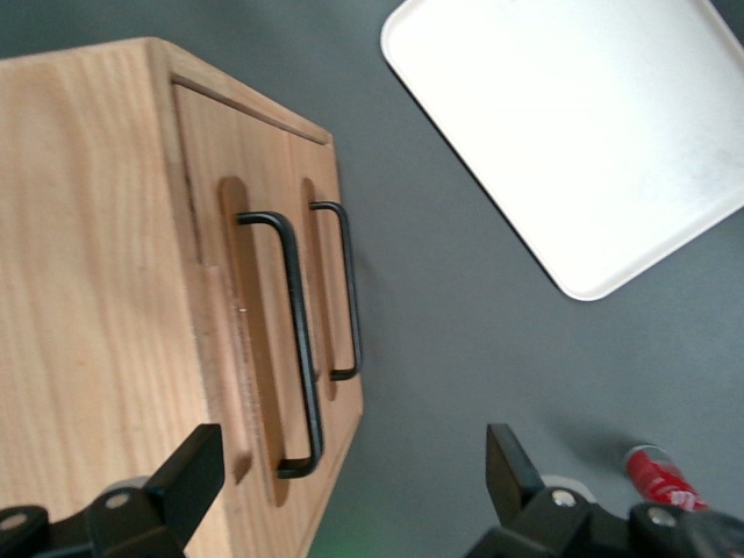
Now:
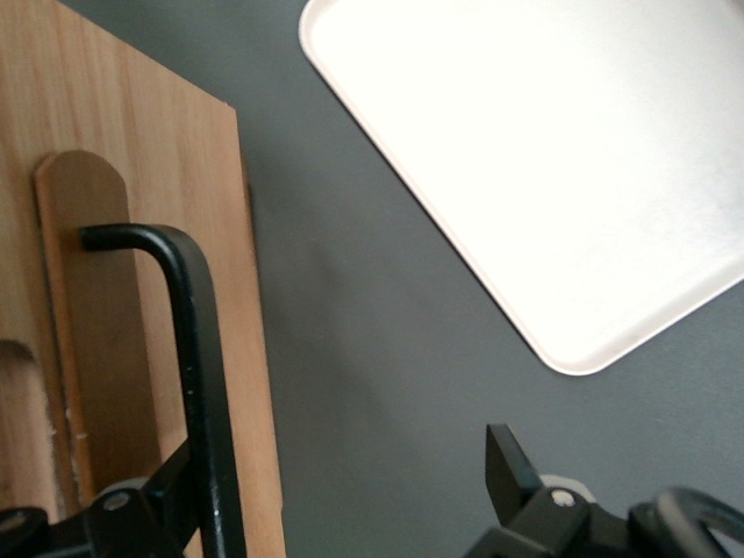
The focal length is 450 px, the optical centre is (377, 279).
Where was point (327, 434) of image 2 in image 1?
[397, 350]
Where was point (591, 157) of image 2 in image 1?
[601, 139]
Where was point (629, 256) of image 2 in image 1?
[627, 213]
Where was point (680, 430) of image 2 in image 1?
[659, 339]
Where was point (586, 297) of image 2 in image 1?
[594, 243]
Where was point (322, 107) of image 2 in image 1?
[397, 99]
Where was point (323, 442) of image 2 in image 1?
[394, 356]
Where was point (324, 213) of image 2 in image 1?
[398, 182]
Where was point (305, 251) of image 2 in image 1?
[382, 211]
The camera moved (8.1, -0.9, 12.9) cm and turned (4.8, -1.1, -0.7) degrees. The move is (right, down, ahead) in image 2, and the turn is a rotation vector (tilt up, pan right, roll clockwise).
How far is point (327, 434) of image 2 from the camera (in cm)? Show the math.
In image 1: (397, 350)
Lens distortion: small
With the camera's turn undone = (397, 350) rotated by (-4.8, 1.1, 0.7) degrees = (405, 390)
Shift in x = 405 - 327 = 78 px
Pixels from centre = 405 - 377 = 28 px
Depth = (focal length * move right - pixels from centre * move ahead) / shift = (450 * 8.1 - 28 * 12.9) / 78 = (3645 - 361.2) / 78 = 3283.8 / 78 = 42.1 cm
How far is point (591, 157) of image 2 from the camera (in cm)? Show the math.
In image 1: (601, 139)
Lens distortion: small
With the camera's turn undone = (601, 139) rotated by (-4.8, 1.1, 0.7) degrees = (608, 181)
Shift in y = 181 - 157 = 24 px
Pixels from centre = 181 - 279 = -98 px
Depth = (focal length * move down - pixels from centre * move ahead) / shift = (450 * (-0.9) - (-98) * 12.9) / 24 = (-405 - (-1264.2)) / 24 = 859.2 / 24 = 35.8 cm
